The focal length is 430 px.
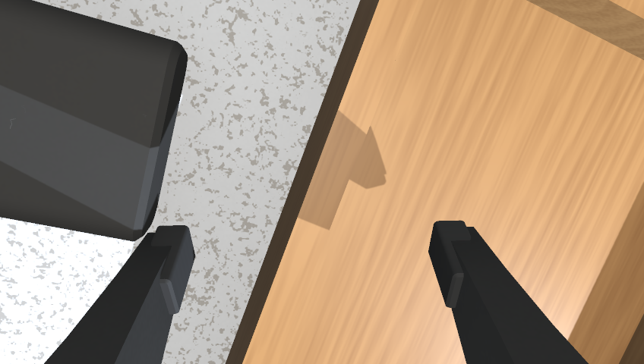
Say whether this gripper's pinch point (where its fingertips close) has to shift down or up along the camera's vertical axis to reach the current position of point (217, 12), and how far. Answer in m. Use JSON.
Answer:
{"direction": "up", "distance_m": 0.047}

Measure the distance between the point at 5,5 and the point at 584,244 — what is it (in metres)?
0.134

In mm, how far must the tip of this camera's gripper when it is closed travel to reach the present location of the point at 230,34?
46

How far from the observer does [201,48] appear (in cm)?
9.0

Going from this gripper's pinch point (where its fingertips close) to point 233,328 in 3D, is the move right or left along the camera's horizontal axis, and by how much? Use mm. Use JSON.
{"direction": "left", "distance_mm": 19}

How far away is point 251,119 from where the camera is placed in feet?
0.311

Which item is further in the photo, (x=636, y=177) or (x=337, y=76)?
(x=636, y=177)

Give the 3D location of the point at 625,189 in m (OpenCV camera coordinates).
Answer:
(0.078, 0.002, 0.112)

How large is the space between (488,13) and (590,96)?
33 millimetres

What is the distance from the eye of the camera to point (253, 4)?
0.296 ft

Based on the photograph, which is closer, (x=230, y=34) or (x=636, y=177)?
(x=230, y=34)

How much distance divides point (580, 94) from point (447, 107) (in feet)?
0.111

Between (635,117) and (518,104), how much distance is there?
0.107 ft

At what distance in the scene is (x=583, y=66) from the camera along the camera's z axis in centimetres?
10.3

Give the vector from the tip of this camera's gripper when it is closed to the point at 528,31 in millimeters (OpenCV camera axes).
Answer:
(49, -46, 8)

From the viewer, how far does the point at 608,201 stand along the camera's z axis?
4.38 inches

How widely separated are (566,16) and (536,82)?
15mm

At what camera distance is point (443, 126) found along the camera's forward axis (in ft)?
0.327

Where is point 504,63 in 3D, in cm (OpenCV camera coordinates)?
(4.2, -2.7, 9.9)

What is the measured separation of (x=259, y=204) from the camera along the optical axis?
0.099 metres

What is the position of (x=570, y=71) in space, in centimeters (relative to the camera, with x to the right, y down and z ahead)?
(5.9, -2.6, 10.2)

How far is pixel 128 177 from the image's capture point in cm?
7.7

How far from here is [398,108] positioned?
0.097 metres
